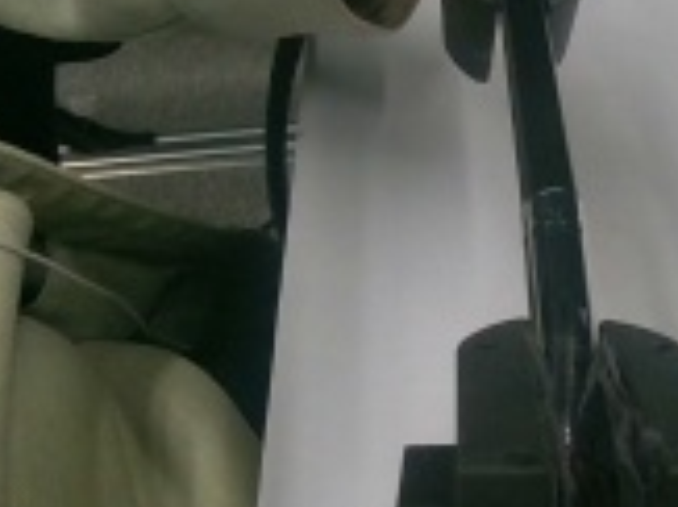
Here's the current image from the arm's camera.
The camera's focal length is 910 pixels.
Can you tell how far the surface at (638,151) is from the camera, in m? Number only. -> 0.323
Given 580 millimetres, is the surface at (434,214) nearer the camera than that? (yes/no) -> yes
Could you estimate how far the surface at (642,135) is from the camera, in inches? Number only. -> 12.9
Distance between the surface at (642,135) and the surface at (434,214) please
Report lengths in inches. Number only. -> 3.3
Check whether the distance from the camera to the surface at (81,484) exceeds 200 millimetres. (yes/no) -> yes
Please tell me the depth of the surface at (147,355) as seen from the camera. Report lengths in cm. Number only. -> 41.0
